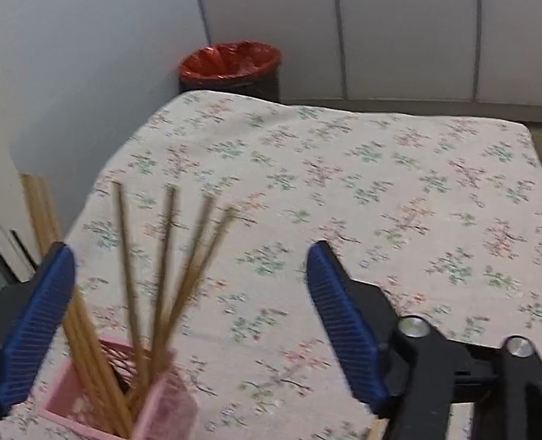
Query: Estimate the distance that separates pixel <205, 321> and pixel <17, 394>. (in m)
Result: 0.316 m.
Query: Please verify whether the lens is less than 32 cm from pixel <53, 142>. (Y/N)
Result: N.
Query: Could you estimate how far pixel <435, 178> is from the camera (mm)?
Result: 479 mm.
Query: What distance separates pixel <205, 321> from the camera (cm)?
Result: 37.8 cm.
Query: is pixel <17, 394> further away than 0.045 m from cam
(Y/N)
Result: Y.
